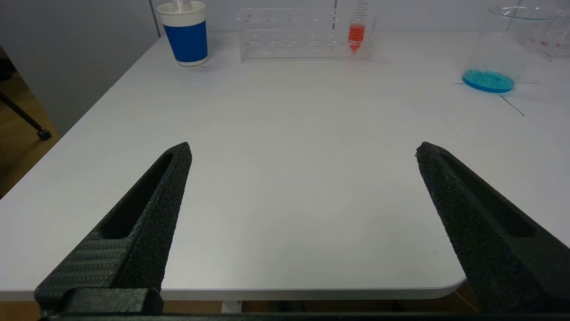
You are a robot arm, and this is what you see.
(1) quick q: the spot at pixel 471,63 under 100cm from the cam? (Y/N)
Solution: Y.
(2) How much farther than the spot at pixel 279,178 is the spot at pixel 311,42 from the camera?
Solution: 23.0cm.
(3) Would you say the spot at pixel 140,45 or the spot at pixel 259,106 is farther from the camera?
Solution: The spot at pixel 140,45.
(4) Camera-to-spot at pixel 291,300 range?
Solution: 21.4cm.
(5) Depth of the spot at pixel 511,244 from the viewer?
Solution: 6.9cm.
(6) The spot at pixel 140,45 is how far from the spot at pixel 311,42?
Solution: 45.5cm.
